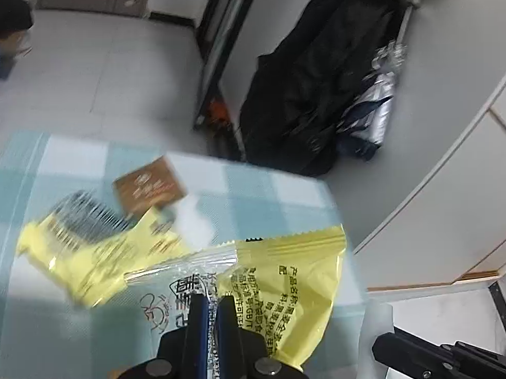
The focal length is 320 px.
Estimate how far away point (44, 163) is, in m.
0.312
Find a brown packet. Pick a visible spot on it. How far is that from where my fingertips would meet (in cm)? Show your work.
Where the fingertips would meet: pixel (207, 311), depth ≈ 13.1 cm
Brown packet: pixel (148, 187), depth ≈ 31.8 cm
Forward = object depth − fingertip depth = 31.8 − 13.1 = 18.7 cm
Right of the fingertips ≈ -6.1 cm
Down from the fingertips ≈ -7.7 cm
Distance = √(forward² + right² + down²) = √(18.7² + (-6.1)² + (-7.7)²) = 21.1 cm
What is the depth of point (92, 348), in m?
0.224
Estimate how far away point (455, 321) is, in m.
1.050
